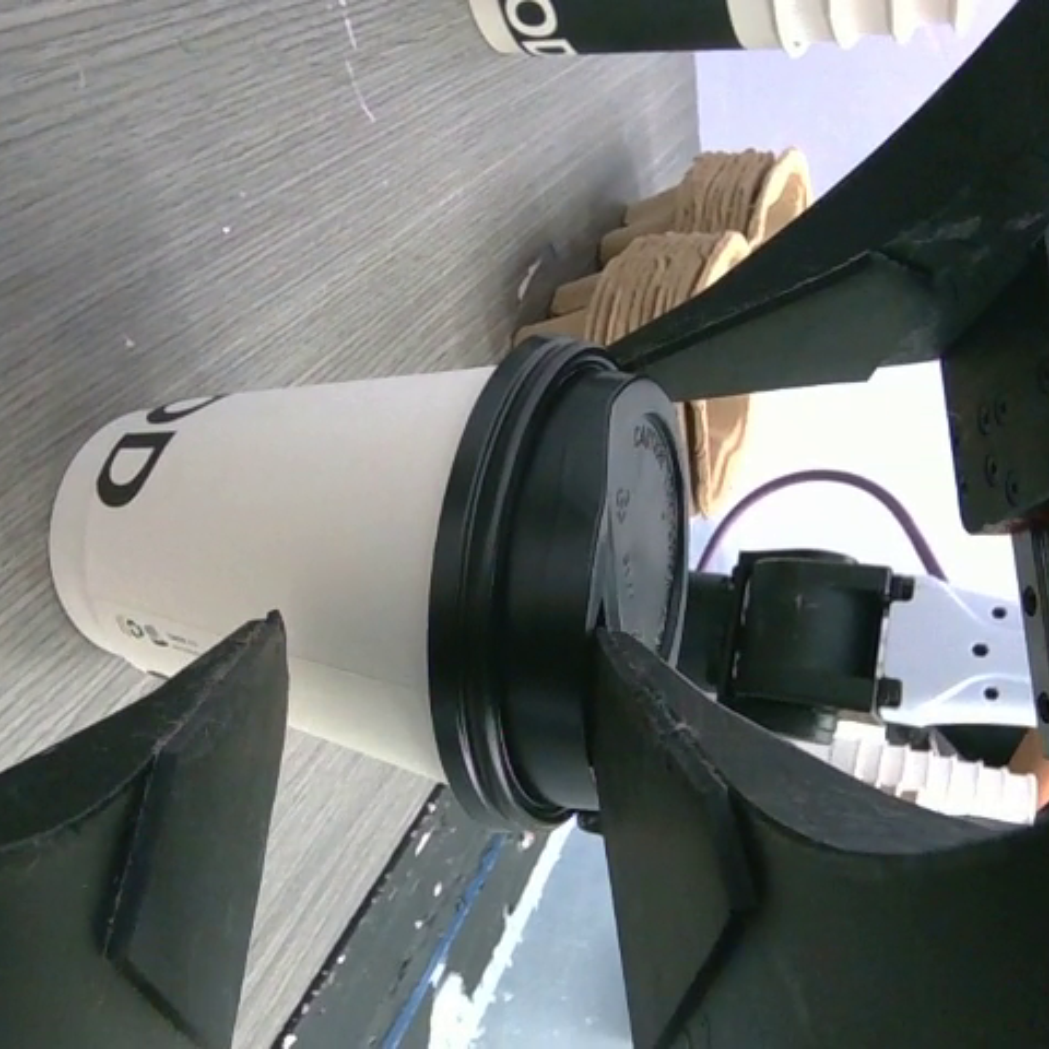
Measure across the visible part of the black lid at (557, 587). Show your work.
Actual span ~ 7.9 cm
Edge pixels: (539, 823), (576, 344)
Span in the image = sqrt((576 - 539)**2 + (823 - 344)**2) = 480 px
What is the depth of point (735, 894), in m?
0.072
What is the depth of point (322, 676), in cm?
15.5
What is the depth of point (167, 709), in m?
0.106
